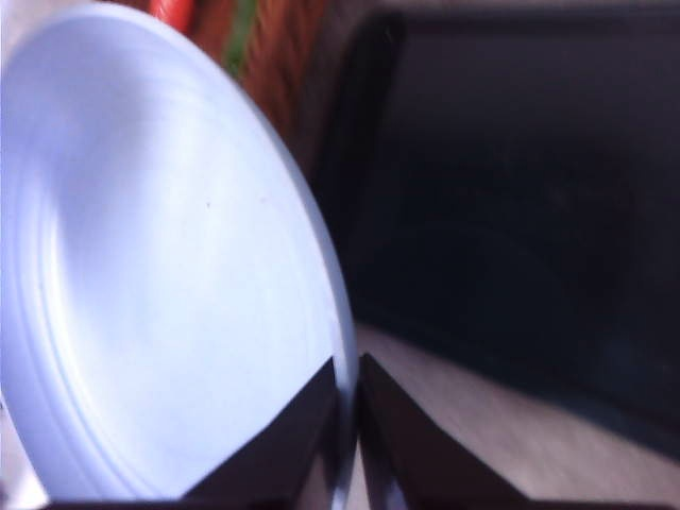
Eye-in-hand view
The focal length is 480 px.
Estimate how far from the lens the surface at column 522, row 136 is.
214 mm
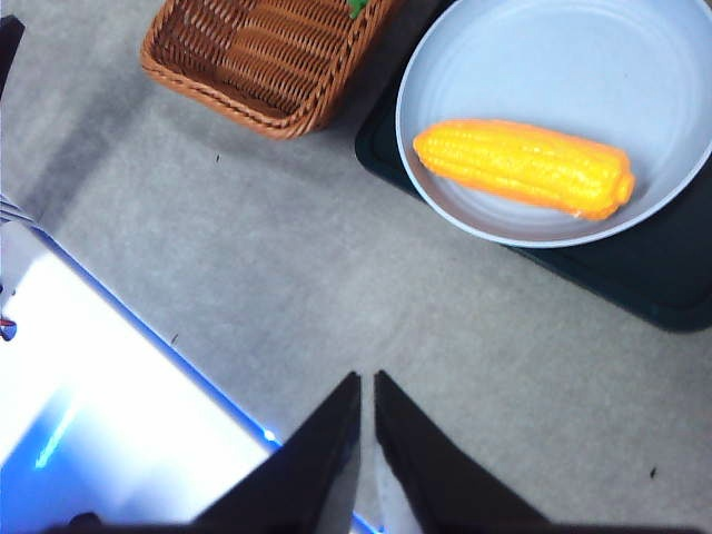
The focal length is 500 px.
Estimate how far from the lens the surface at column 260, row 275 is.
396 mm
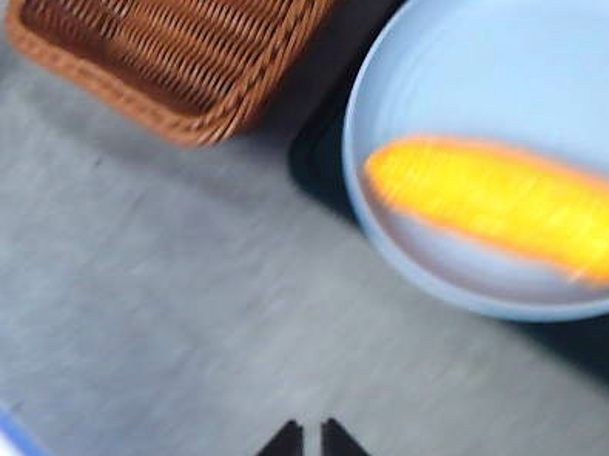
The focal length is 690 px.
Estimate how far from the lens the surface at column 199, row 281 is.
397 mm
